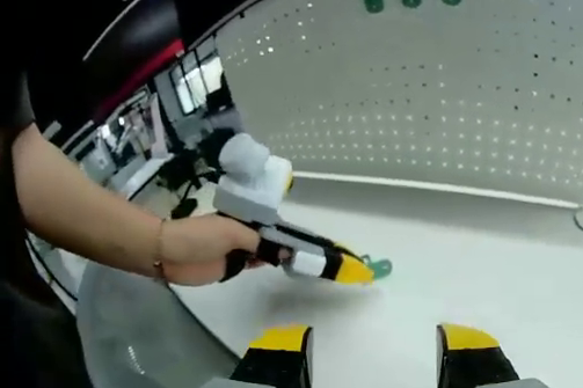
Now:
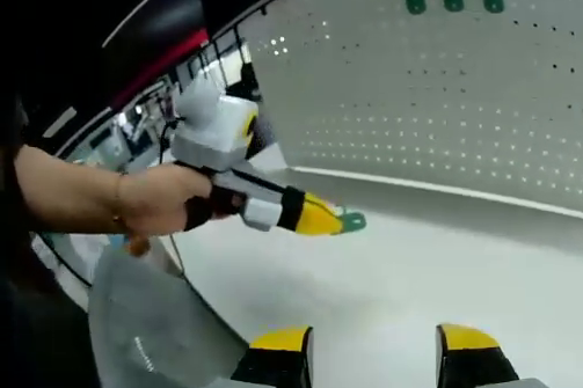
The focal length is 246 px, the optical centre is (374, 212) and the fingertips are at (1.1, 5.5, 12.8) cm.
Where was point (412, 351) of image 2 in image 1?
[408, 352]
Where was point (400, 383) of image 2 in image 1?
[395, 385]
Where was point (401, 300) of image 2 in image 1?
[395, 300]
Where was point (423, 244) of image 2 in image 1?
[406, 242]
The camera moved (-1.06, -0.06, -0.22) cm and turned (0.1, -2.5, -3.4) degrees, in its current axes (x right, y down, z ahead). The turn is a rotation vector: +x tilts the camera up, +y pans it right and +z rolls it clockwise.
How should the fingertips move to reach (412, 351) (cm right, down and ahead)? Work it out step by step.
Same point in image 1: (408, 352)
Lens distortion: too large to triangulate
Depth by eye ~ 22.1 cm
Right of the camera ~ 3.9 cm
Down from the camera ~ 14.3 cm
Offset = (right, down, depth) - fingertips = (3.9, 14.3, 22.1) - (1.1, 5.5, 12.8) = (2.8, 8.8, 9.3) cm
Would closing now pinch that exact spot? no
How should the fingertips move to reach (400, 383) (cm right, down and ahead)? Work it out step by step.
Same point in image 1: (395, 385)
Lens distortion: too large to triangulate
Depth by eye ~ 19.5 cm
Right of the camera ~ 2.5 cm
Down from the camera ~ 16.6 cm
Offset = (right, down, depth) - fingertips = (2.5, 16.6, 19.5) - (1.1, 5.5, 12.8) = (1.4, 11.1, 6.7) cm
Would closing now pinch that exact spot? no
